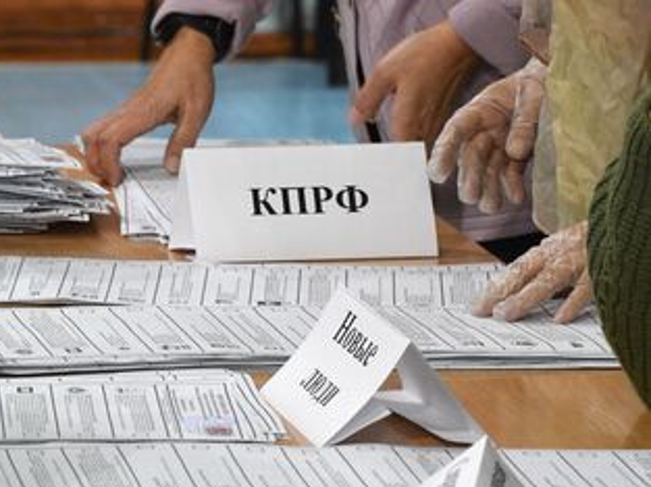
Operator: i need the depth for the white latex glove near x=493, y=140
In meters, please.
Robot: 3.005 m
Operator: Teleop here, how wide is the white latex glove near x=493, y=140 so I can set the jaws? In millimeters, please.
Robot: 83 mm
